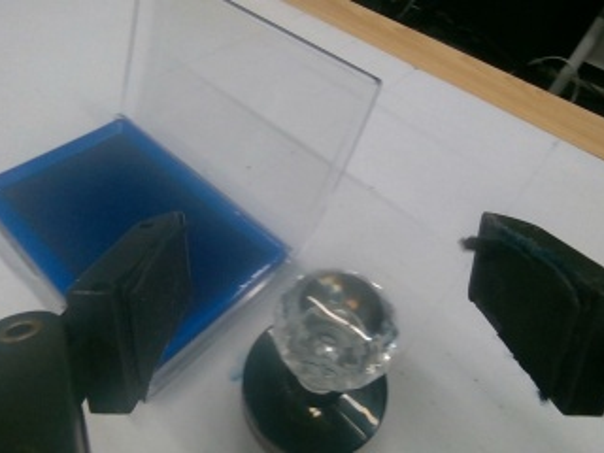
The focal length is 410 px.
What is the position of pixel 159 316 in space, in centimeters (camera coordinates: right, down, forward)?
(-2.8, 1.8, 8.1)

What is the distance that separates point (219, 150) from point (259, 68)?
5.1 cm

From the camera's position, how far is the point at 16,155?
0.23 metres

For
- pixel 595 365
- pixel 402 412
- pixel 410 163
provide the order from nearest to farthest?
pixel 595 365 < pixel 402 412 < pixel 410 163

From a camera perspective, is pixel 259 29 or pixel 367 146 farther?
pixel 367 146

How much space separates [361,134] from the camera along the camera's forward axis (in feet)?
0.90

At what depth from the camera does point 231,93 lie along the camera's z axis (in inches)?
7.67

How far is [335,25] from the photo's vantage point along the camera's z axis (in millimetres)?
406

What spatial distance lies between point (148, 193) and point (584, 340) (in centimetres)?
18.6

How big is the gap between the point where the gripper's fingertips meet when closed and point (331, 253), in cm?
9.8

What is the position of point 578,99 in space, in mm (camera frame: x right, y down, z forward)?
(986, -455, 1462)

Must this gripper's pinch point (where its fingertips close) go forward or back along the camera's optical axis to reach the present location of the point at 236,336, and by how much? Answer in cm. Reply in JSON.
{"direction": "forward", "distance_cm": 6.4}

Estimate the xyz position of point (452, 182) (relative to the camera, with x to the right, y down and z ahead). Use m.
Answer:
(0.093, -0.027, 0.255)

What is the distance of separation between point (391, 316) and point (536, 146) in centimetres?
23.8

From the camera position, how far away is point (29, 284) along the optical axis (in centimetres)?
18.2

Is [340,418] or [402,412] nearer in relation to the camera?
[340,418]

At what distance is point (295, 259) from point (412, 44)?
0.30 meters

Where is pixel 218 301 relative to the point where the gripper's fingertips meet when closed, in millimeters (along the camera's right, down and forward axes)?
(-42, 24, 57)

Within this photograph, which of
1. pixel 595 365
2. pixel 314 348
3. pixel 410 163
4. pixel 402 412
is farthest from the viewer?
pixel 410 163

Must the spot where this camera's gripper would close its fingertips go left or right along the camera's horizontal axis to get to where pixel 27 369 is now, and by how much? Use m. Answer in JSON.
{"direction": "left", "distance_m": 0.044}

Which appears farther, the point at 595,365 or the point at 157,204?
the point at 157,204

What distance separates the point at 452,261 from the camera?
216 millimetres

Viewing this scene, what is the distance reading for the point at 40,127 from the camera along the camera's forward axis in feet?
0.81

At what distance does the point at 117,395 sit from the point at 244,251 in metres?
0.12

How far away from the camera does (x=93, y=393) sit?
0.07 meters

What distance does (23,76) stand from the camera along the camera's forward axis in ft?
0.90

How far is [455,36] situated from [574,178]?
1.79 metres
